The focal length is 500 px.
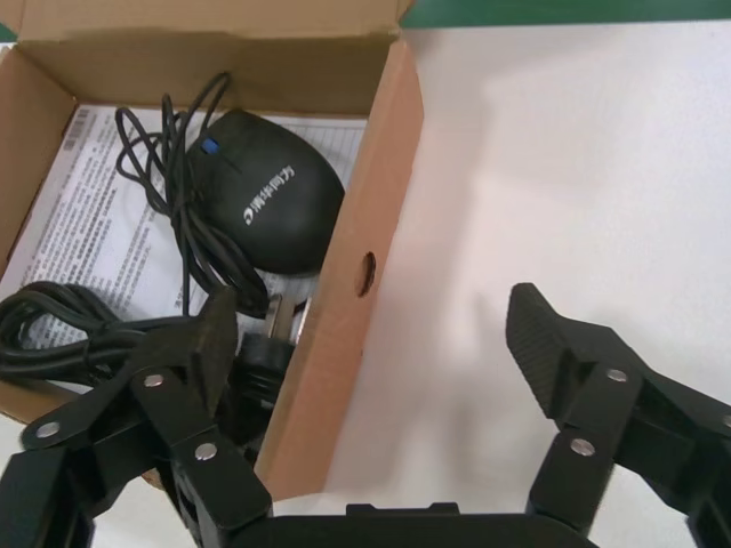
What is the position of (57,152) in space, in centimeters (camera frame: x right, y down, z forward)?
(-19.9, -7.9, 31.2)

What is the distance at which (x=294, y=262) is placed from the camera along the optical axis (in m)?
0.215

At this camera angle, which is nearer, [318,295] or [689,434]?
[689,434]

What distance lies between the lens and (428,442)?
0.208 m

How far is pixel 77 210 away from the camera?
29.6 centimetres

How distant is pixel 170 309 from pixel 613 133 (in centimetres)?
22.7

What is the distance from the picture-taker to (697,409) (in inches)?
3.89

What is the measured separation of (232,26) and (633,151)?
18.2cm

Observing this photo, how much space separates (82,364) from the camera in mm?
225

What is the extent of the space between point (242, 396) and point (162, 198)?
0.410 feet

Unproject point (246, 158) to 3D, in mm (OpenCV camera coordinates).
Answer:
(-53, -52, 220)

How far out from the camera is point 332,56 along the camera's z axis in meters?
0.219

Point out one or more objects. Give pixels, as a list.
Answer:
- cable (53, 331)

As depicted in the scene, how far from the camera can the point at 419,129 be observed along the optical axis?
0.237 meters

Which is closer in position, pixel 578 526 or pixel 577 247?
pixel 578 526

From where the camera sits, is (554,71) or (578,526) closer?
(578,526)

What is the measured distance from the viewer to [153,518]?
235mm
